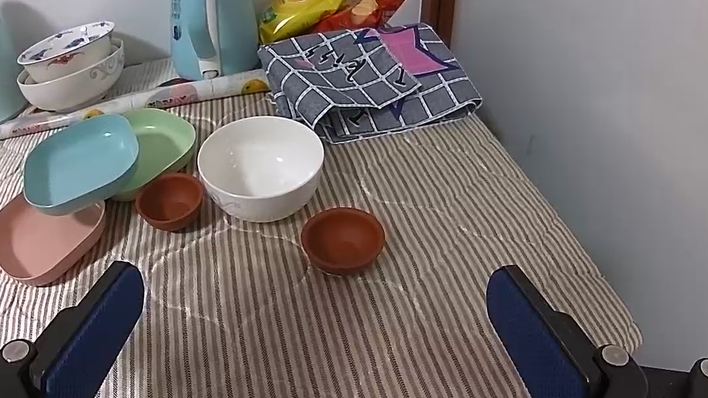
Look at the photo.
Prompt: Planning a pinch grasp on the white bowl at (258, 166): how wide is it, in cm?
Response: 11.9 centimetres.

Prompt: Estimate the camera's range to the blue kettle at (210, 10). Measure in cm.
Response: 53.2 centimetres.

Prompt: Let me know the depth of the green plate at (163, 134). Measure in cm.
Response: 50.8 centimetres.

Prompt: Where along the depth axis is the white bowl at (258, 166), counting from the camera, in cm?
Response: 43.2 centimetres.

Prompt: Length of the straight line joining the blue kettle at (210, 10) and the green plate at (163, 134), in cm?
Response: 18.5 centimetres.

